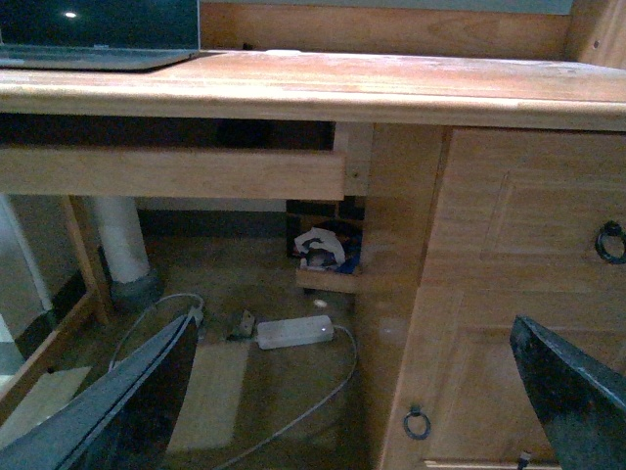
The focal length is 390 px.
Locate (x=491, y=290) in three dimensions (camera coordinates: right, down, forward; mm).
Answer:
(216, 61, 471)

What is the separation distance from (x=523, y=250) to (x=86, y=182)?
46.1 cm

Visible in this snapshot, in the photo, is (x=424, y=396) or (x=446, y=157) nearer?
(x=446, y=157)

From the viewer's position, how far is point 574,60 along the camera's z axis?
74.6 cm

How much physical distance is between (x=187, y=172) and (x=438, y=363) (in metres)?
0.43

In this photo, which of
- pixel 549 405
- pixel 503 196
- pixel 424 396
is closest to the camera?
pixel 549 405

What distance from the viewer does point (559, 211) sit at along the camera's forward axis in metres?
0.41

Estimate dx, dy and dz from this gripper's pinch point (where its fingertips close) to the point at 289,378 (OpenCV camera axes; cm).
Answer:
(-6.7, 31.4, 84.4)

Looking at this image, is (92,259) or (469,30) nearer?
(469,30)

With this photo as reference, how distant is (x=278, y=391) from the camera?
92.5 cm

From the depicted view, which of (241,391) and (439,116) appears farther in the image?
(241,391)

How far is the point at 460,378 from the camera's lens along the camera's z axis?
1.858 feet

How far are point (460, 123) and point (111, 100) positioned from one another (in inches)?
11.78

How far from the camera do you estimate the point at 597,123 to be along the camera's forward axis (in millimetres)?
344

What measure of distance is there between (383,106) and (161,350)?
0.990 ft

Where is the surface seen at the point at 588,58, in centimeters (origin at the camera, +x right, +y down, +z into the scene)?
(50.3, -33.2, 70.5)

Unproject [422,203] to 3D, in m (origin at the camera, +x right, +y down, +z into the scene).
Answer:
(0.127, -0.043, 0.457)

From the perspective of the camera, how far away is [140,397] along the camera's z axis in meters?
0.07

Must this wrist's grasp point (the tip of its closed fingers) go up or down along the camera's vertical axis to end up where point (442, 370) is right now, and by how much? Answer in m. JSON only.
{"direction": "down", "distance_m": 0.166}

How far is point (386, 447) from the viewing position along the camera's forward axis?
660 millimetres

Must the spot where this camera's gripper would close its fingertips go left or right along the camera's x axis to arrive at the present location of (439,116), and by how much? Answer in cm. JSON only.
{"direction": "right", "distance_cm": 10.3}

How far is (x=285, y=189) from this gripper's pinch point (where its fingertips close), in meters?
0.28

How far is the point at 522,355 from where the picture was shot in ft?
0.31

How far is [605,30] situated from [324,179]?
64.1 cm

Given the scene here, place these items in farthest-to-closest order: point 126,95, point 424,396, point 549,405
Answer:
point 424,396
point 126,95
point 549,405

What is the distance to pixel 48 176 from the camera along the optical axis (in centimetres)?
35.9

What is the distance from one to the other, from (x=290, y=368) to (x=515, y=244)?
2.213 ft
